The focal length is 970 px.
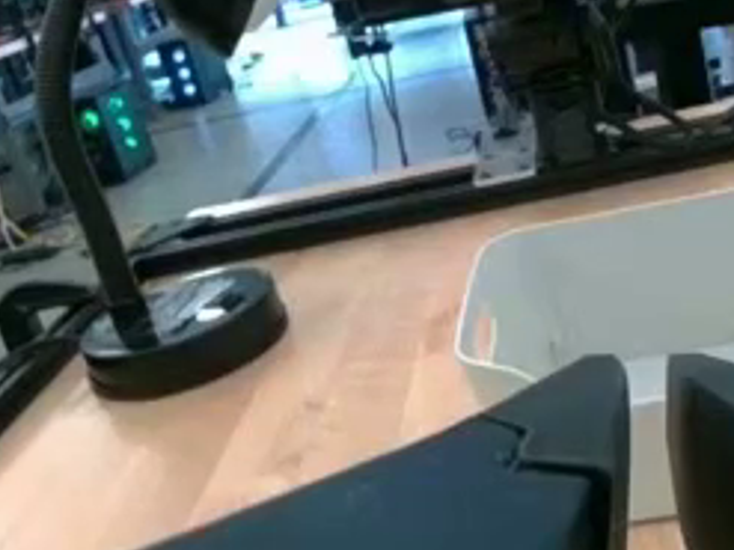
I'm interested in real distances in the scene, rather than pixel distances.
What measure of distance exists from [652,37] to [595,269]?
0.830m

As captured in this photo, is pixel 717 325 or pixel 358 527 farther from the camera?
pixel 717 325

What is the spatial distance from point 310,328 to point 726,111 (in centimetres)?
38.2

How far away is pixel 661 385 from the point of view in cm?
44.4

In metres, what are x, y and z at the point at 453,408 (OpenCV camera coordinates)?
(0.045, 0.068, 0.494)

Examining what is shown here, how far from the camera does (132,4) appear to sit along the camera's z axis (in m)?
4.950

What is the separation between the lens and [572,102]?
738mm

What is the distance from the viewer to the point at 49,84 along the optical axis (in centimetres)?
62.3

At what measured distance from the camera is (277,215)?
2.778 feet

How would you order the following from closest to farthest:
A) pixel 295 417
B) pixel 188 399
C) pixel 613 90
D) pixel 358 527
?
pixel 358 527 → pixel 295 417 → pixel 188 399 → pixel 613 90

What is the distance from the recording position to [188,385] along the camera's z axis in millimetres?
612

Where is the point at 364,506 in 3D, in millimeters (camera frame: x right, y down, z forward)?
(0, 14, 61)

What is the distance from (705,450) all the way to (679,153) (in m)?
0.683

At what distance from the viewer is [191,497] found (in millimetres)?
494

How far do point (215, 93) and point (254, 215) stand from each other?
4605mm

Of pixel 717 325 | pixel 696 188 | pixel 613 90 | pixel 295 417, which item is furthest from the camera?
pixel 613 90

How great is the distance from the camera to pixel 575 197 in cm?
73.3

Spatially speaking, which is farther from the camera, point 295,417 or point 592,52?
point 592,52

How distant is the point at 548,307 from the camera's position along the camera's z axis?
475mm

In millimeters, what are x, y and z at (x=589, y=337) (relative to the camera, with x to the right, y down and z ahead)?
(112, 32, 476)

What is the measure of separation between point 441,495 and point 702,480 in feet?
0.114

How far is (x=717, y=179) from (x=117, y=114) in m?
4.339
